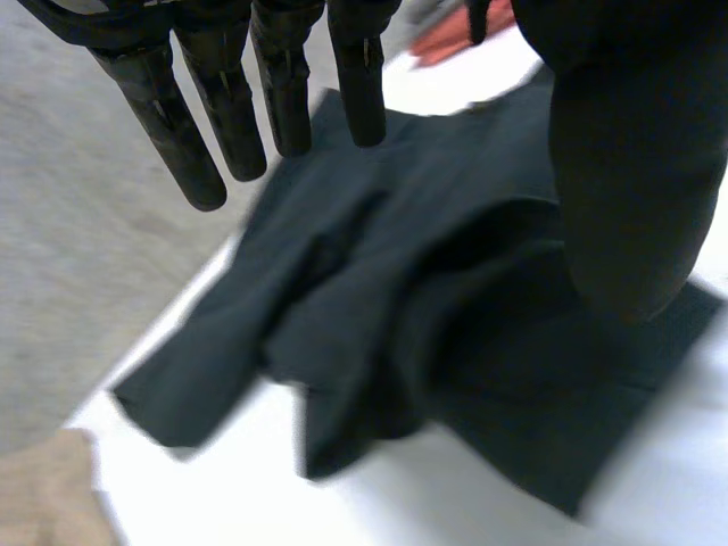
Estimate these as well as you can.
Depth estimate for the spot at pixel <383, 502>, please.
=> roughly 21.4 centimetres
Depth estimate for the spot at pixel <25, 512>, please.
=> roughly 36.3 centimetres
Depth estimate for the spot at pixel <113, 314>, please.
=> roughly 64.0 centimetres
